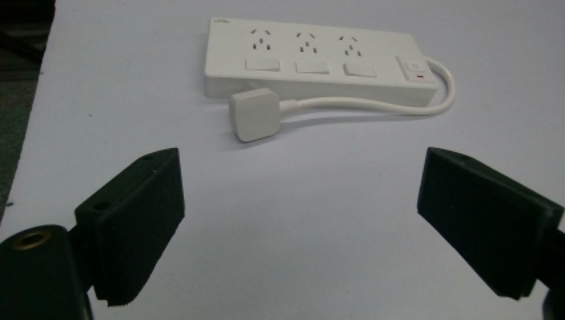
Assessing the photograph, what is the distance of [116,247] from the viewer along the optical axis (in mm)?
67

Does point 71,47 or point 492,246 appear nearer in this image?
point 492,246

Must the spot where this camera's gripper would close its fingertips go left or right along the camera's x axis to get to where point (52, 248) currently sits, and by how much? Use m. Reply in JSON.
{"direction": "left", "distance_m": 0.058}

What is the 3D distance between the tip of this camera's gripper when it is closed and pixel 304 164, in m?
0.114

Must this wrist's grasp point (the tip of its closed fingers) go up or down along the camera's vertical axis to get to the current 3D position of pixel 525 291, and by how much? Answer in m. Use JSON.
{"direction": "down", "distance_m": 0.024}

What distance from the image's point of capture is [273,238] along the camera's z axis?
0.192 m

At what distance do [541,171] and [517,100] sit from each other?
0.310 feet

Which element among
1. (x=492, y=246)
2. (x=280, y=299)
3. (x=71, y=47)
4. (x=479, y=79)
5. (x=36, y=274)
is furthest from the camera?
(x=479, y=79)

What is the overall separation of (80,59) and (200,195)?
180 mm

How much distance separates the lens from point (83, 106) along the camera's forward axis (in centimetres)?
23.1

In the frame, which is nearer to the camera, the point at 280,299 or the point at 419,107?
the point at 280,299

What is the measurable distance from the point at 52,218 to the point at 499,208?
22.7cm

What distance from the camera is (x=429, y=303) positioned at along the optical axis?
181 millimetres

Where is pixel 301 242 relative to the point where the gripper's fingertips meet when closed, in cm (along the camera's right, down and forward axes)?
(0.3, 4.7, 7.9)

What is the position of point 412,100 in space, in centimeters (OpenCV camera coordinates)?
(12.2, -5.6, 27.2)

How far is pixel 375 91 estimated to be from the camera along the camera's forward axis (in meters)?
0.261

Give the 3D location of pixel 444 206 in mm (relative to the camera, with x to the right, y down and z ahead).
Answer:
(51, 14, 91)

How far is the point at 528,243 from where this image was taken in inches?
2.64

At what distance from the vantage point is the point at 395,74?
0.878ft

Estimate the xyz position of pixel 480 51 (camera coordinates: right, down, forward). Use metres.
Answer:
(0.246, -0.136, 0.357)

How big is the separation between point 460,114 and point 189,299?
29.0cm

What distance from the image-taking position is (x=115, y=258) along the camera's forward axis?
0.219 ft

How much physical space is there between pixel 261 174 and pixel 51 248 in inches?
6.36

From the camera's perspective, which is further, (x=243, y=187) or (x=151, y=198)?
(x=243, y=187)

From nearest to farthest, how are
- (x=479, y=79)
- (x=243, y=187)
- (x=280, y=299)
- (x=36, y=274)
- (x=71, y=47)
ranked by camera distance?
(x=36, y=274) → (x=280, y=299) → (x=243, y=187) → (x=71, y=47) → (x=479, y=79)

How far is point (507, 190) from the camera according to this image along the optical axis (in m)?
0.072
